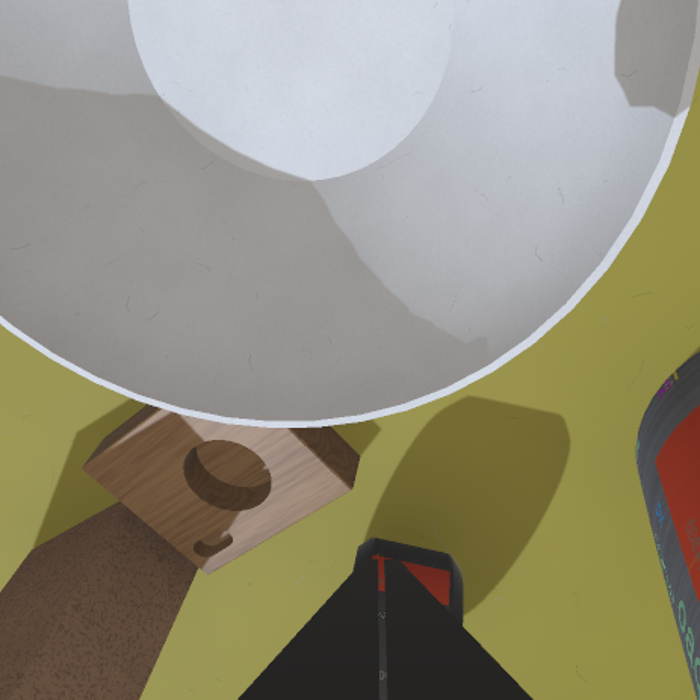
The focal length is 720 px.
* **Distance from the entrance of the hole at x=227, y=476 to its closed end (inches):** 0.5 in
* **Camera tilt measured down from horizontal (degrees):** 58 deg
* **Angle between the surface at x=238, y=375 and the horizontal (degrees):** 61 deg
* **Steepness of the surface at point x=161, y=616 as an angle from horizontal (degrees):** 90 deg
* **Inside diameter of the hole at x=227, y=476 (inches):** 1.2 in
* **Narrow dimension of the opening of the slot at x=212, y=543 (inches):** 0.3 in
